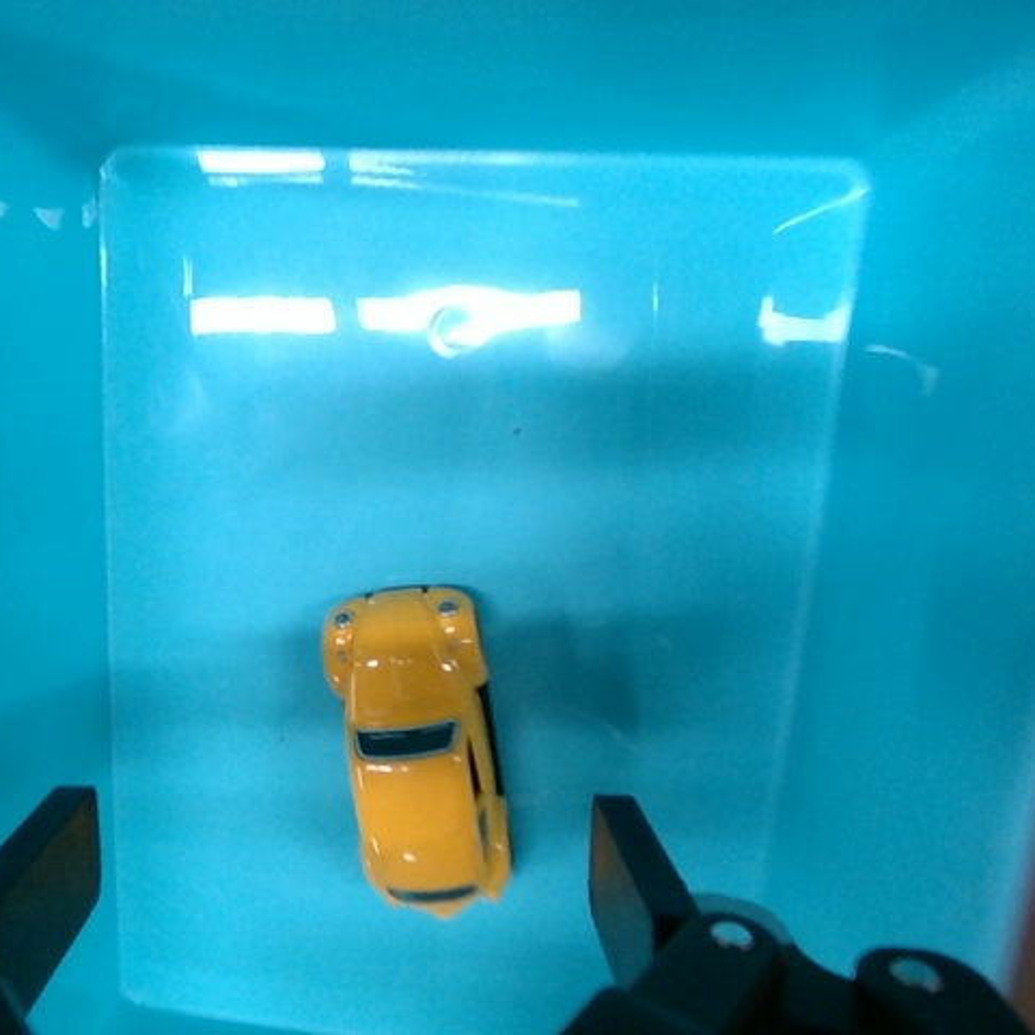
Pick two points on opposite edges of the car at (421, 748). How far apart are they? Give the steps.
Physical span ≈ 9.9 cm
Opposite edges: (389, 588), (454, 912)
Span in pixels = sqrt((454 - 389)^2 + (912 - 588)^2) = 330 px
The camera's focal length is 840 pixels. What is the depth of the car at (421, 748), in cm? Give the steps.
Distance from the camera = focal length * physical span / span in pixels = 840 * 9.9 / 330 = 25.2 cm
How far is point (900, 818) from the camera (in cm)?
19.6
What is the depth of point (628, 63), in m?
0.171
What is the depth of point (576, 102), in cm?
19.5
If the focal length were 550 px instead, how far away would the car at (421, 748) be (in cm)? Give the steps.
Distance from the camera = focal length * physical span / span in pixels = 550 * 9.9 / 330 = 16.5 cm
